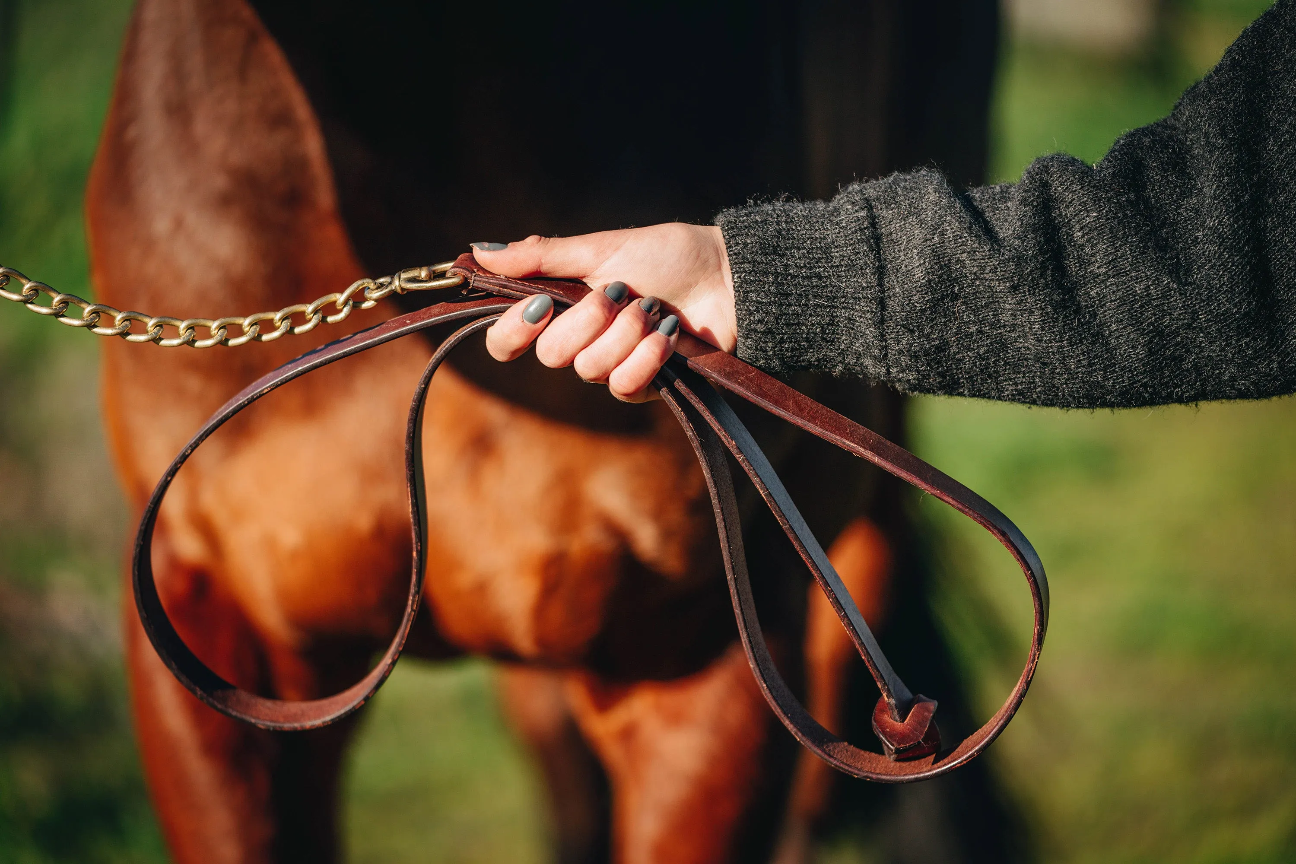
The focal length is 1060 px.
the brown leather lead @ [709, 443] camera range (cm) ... 49.1
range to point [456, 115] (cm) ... 57.2
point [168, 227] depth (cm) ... 61.7
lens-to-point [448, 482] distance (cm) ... 61.7
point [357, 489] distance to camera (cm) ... 61.3
